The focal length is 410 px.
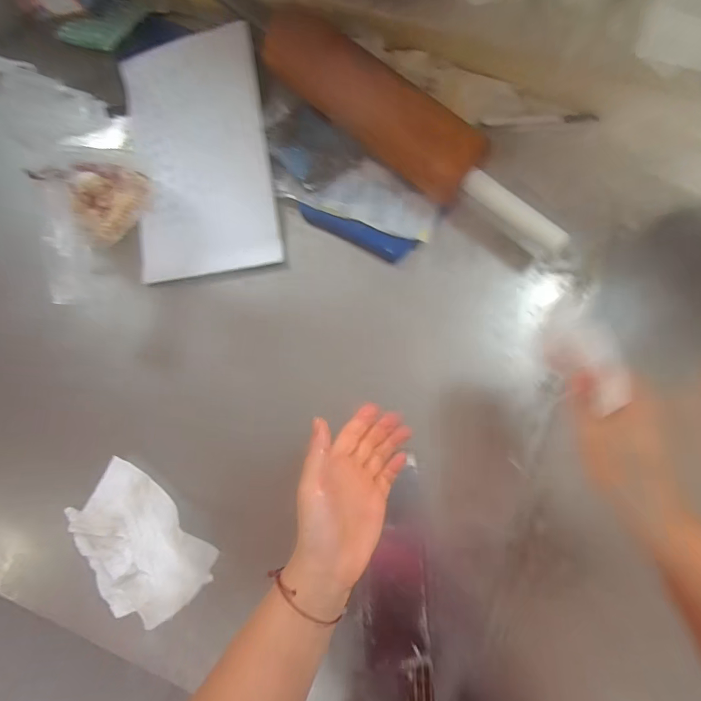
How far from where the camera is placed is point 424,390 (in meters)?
0.474

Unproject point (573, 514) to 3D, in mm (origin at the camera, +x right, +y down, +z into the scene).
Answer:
(242, 177, 443)

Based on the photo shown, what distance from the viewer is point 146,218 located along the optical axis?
500 mm

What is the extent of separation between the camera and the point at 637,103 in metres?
0.440

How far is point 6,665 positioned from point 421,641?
4.989 feet

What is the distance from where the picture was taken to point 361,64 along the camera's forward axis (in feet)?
1.451

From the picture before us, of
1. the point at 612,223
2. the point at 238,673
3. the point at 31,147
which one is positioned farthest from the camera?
the point at 612,223

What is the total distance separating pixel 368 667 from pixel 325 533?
0.779 feet

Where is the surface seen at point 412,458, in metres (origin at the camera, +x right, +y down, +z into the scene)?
(0.071, 0.125, 0.470)

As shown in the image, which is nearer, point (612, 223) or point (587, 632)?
point (587, 632)

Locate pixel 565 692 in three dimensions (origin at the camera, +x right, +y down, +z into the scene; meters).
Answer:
(0.223, 0.354, 0.423)

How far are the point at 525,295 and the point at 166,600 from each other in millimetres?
529

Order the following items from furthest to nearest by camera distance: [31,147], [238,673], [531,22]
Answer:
[531,22]
[31,147]
[238,673]

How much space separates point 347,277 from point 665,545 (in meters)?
0.373

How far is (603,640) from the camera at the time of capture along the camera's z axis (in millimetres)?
425

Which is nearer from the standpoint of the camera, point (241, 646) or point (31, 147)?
point (241, 646)

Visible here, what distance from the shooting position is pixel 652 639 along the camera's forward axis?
41.0 centimetres

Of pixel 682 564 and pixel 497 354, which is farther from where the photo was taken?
pixel 497 354

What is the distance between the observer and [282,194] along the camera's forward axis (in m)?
0.487

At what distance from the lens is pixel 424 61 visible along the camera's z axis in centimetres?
47.8

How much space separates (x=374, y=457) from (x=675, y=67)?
0.490m

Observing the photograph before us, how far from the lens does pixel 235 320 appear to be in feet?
1.565

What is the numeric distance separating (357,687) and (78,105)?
0.597 meters
